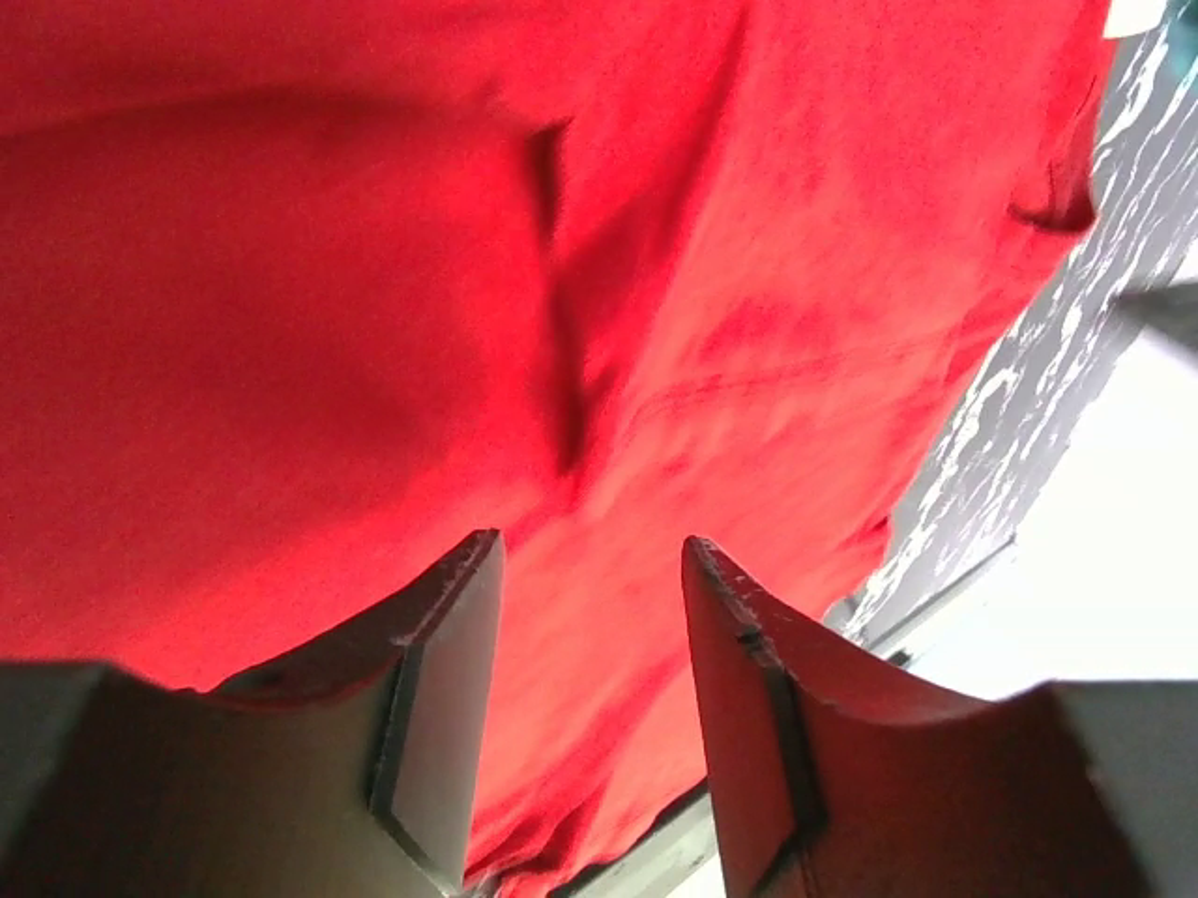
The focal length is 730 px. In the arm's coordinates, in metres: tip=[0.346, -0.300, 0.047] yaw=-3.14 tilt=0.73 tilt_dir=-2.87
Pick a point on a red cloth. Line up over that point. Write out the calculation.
Red cloth: at (377, 279)
Where the gripper would land: (508, 476)
Offset right in the picture ~ -0.021 m
Offset up in the picture ~ 0.055 m
Picture right, in the arm's axes = (cos(yaw), sin(yaw)) = (cos(-3.14), sin(-3.14)) = (-1.000, -0.002)
Picture up, in the arm's axes = (-sin(yaw), cos(yaw)) = (0.002, -1.000)
Move = offset right * picture right + offset up * picture up = -0.021 * (-1.000, -0.002) + 0.055 * (0.002, -1.000) = (0.021, -0.055) m
Target = tip + move = (0.346, -0.300) + (0.021, -0.055) = (0.367, -0.355) m
Distance to move = sqrt(0.021**2 + (-0.055)**2) = 0.059 m
Lined up already (within 0.02 m)? 0.059 >= 0.02, so no
